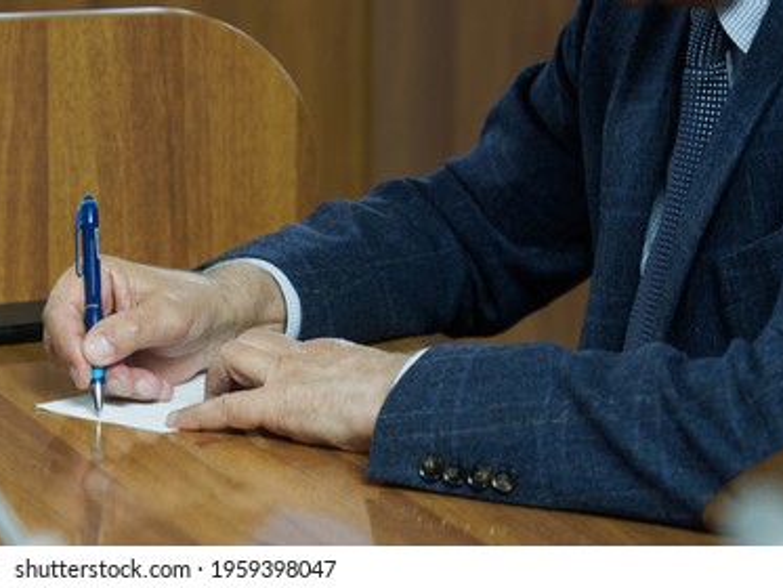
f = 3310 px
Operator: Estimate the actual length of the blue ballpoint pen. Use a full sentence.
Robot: At full length, the blue ballpoint pen measures close to 0.14 m.
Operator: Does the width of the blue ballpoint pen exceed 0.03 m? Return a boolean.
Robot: False
